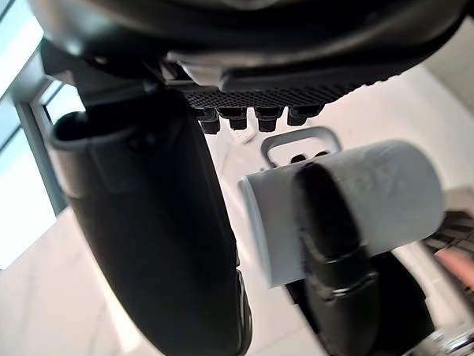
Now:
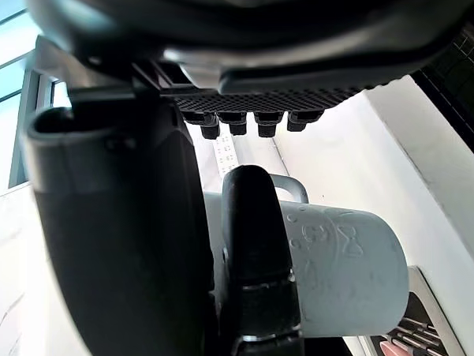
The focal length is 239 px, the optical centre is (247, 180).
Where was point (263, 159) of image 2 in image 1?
hidden
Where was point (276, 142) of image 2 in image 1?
hidden
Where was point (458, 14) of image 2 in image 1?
on the gripper
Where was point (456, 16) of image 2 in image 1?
on the gripper
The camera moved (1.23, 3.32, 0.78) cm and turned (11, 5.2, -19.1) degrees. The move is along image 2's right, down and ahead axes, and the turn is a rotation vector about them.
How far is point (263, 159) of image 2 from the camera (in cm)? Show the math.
In image 1: hidden, so can't triangulate
Depth by eye ≈ 77.2 cm
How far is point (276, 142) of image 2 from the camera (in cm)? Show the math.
In image 1: hidden, so can't triangulate
Depth by eye ≈ 76.6 cm
